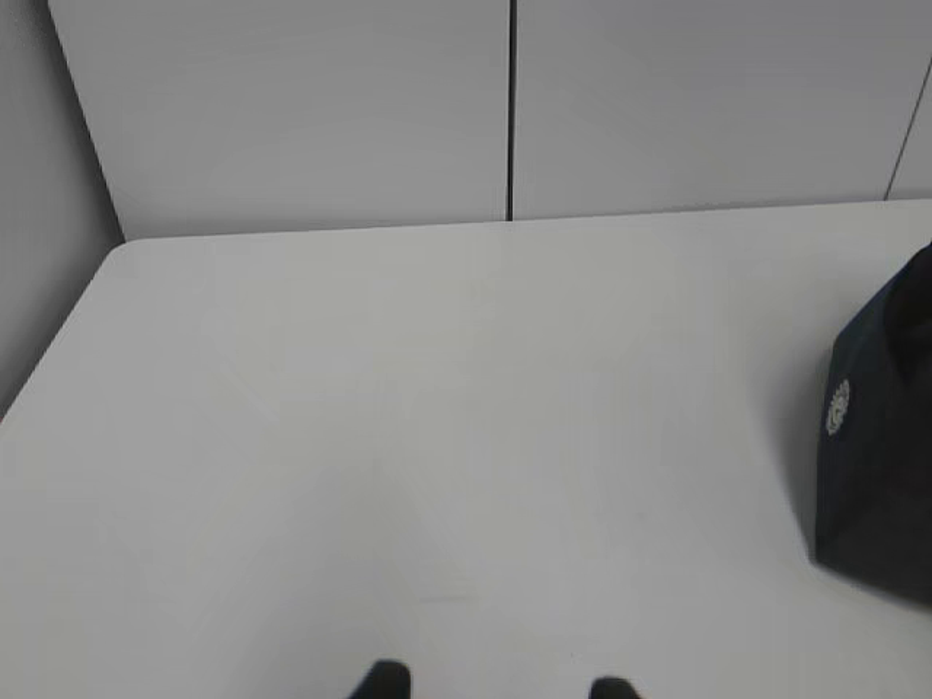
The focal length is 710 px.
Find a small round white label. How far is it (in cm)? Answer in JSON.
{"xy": [839, 404], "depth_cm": 43.2}
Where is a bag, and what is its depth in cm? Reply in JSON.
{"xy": [875, 437], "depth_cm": 36.4}
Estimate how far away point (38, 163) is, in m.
0.566
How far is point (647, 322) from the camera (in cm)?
56.1
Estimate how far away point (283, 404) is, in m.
0.504
